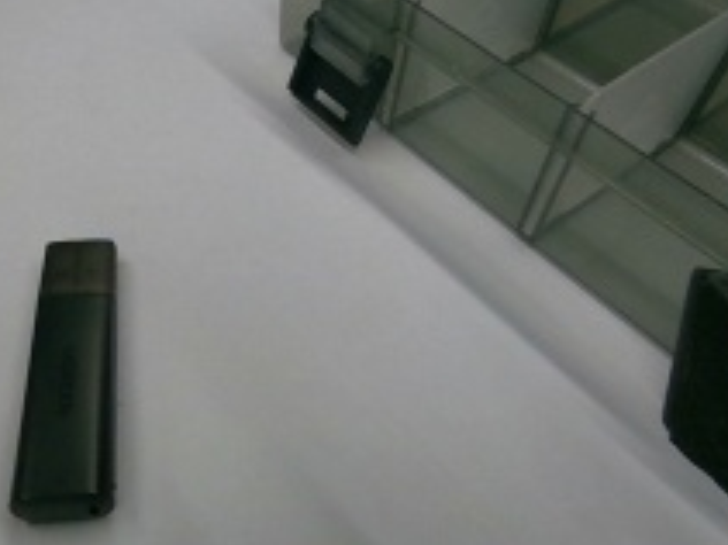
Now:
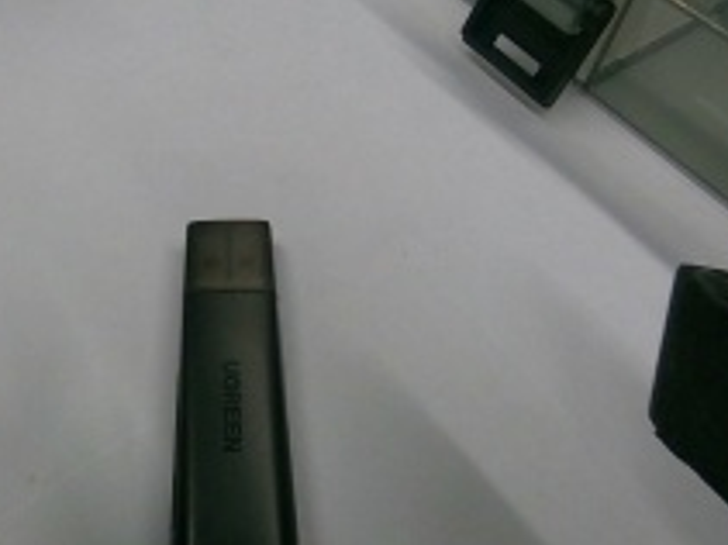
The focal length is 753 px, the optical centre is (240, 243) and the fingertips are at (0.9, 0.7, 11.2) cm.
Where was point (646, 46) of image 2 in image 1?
[439, 96]
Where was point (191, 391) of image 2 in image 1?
[36, 373]
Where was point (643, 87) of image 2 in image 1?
[438, 129]
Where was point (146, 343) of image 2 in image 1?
[9, 341]
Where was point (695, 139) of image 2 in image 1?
[467, 167]
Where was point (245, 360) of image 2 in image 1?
[81, 347]
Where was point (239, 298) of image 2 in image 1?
[82, 300]
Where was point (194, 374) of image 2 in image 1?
[40, 360]
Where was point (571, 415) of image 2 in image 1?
[355, 387]
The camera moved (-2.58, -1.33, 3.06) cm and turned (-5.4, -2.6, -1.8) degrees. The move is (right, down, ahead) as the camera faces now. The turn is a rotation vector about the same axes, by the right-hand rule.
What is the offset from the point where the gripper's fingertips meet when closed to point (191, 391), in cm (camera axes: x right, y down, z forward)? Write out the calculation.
Same point in image 1: (36, 373)
Lens distortion: small
Corrected for the turn = (36, 373) rotated by (5.4, 2.6, 1.8) degrees = (72, 294)
Shift in x = 72 - 191 = -119 px
Pixels from centre = 72 - 240 = -168 px
Depth = (focal length * move right - pixels from centre * move ahead) / shift = (753 * (-2.58) - (-168) * 3.06) / (-119) = (-1942.74 - (-514.08)) / (-119) = -1428.66 / (-119) = 12.0 cm
Right of the camera = (x - centre x) * depth / focal length = (191 - 240) * 12.0 / 753 = -0.8 cm
Down from the camera = (y - centre y) * depth / focal length = (391 - 243) * 12.0 / 753 = 2.4 cm
From the fingertips = (right, down, depth) - fingertips = (-0.8, 2.4, 12.0) - (0.9, 0.7, 11.2) = (-1.7, 1.7, 0.8) cm
If I closed now, would that point be between the fingertips? no
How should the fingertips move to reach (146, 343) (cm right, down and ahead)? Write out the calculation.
Same point in image 1: (9, 341)
Lens distortion: small
Corrected for the turn = (9, 341) rotated by (5.4, 2.6, 1.8) degrees = (46, 262)
Shift in x = 46 - 146 = -100 px
Pixels from centre = 46 - 240 = -194 px
Depth = (focal length * move right - pixels from centre * move ahead) / shift = (753 * (-2.58) - (-194) * 3.06) / (-100) = (-1942.74 - (-593.64)) / (-100) = -1349.1 / (-100) = 13.5 cm
Right of the camera = (x - centre x) * depth / focal length = (146 - 240) * 13.5 / 753 = -1.7 cm
Down from the camera = (y - centre y) * depth / focal length = (343 - 243) * 13.5 / 753 = 1.8 cm
From the fingertips = (right, down, depth) - fingertips = (-1.7, 1.8, 13.5) - (0.9, 0.7, 11.2) = (-2.6, 1.1, 2.3) cm
If I closed now, would that point be between the fingertips? no
